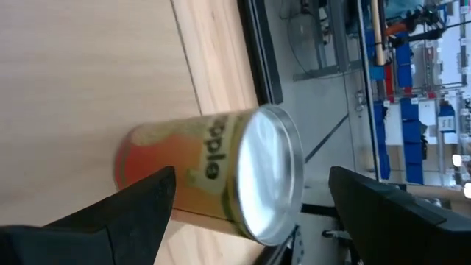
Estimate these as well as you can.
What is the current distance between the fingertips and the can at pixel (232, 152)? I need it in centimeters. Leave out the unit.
1.9

